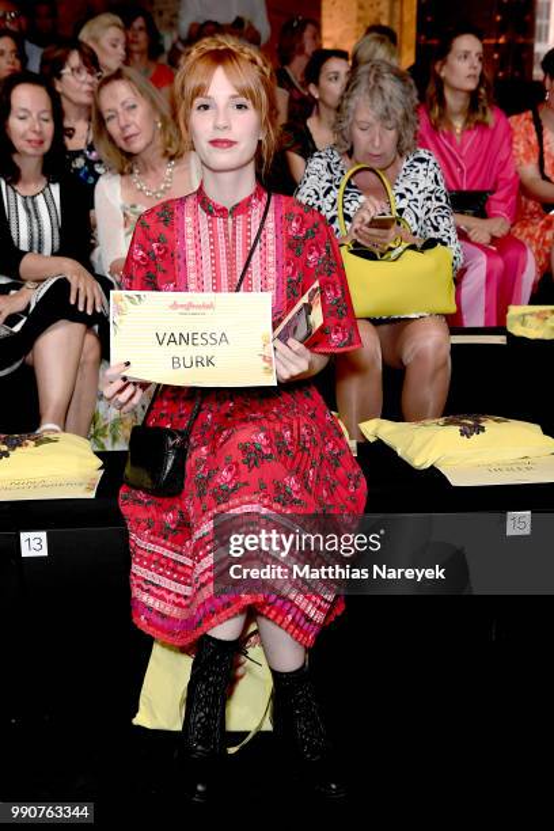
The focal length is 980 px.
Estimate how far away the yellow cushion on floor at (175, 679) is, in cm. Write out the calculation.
Edge pixels: (131, 720), (271, 720)
Real size: about 31.3 cm
Size in pixels = 271 - 131 = 140 px
Depth = focal length * real size / size in pixels = 980 * 31.3 / 140 = 219.1 cm
